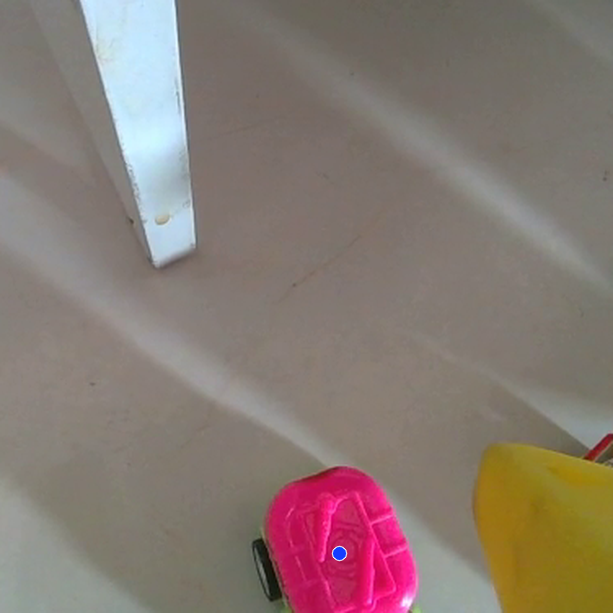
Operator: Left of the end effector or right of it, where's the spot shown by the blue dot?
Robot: right
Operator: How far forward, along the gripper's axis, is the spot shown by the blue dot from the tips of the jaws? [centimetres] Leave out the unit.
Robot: 1.3
